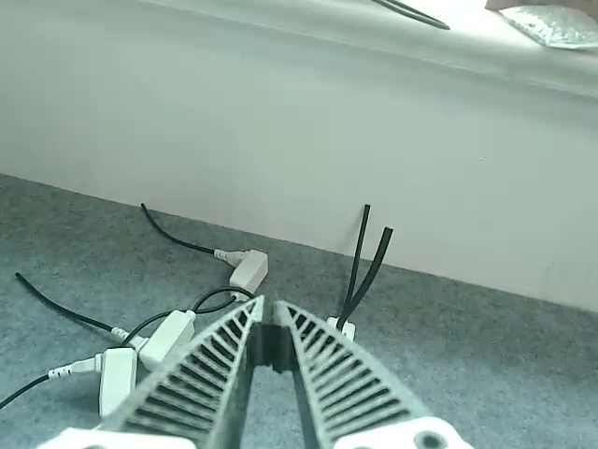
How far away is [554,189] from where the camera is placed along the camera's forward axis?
38.7cm

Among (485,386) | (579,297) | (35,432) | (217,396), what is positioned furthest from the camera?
(579,297)

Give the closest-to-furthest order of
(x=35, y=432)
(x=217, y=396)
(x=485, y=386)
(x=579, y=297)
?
(x=217, y=396), (x=35, y=432), (x=485, y=386), (x=579, y=297)

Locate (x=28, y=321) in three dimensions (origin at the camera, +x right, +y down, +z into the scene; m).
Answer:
(-0.253, 0.086, 0.378)

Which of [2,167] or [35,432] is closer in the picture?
[35,432]

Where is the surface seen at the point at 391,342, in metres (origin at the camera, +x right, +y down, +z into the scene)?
(0.079, 0.115, 0.412)

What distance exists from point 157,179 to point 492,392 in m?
0.406

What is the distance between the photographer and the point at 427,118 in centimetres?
36.7

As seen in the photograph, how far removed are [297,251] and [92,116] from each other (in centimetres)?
26.0

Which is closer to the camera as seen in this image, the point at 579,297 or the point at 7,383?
the point at 7,383

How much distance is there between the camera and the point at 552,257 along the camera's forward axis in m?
0.438

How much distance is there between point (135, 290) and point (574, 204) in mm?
428

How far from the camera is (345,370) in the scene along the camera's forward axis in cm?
9.9

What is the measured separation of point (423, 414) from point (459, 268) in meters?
0.412

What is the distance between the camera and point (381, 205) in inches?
17.24

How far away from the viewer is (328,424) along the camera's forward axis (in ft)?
0.281

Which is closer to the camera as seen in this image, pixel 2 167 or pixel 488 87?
pixel 488 87

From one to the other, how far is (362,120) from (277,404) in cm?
25.7

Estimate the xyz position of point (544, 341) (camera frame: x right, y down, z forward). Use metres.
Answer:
(0.240, 0.120, 0.436)

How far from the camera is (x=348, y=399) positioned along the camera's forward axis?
0.301ft

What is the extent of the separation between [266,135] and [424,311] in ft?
0.803

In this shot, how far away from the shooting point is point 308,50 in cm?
34.7

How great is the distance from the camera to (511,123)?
0.354 m
